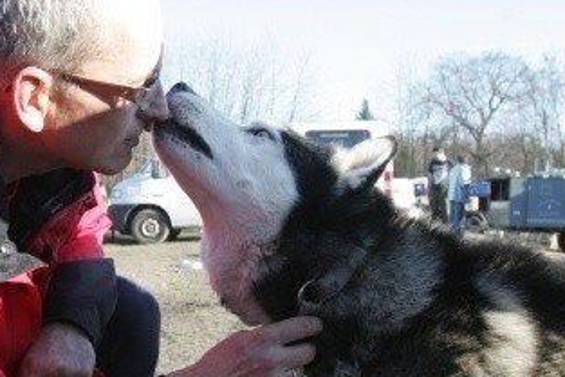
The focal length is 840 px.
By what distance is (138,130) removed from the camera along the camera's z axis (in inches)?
89.4

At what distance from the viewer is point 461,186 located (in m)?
22.2

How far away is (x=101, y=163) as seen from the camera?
7.16 feet

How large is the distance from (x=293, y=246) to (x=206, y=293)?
7.40m

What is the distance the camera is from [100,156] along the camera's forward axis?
84.7 inches

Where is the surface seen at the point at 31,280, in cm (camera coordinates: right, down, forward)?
(-72, 26, 237)

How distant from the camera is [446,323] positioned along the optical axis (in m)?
2.41

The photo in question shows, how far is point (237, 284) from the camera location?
2476 mm

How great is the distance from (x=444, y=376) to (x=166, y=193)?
15502mm

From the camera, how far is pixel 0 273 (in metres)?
1.92

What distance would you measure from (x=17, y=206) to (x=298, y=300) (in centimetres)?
83

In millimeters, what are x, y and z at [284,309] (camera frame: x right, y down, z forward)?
(4, 348, 2415)

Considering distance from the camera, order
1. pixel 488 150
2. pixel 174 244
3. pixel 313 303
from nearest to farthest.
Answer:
pixel 313 303 → pixel 174 244 → pixel 488 150

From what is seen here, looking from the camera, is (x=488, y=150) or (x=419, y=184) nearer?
(x=419, y=184)

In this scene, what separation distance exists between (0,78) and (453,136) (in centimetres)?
5397

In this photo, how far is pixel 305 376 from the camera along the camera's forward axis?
231 centimetres

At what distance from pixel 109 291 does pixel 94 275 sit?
0.26 feet

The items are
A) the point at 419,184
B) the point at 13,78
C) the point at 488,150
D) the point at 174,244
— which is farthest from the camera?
the point at 488,150

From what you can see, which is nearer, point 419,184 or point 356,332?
point 356,332

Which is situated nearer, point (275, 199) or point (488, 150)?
point (275, 199)

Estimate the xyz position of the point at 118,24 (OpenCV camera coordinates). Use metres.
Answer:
(-0.38, -0.38, 1.97)

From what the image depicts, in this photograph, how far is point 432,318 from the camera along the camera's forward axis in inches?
94.8

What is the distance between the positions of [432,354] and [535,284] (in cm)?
53
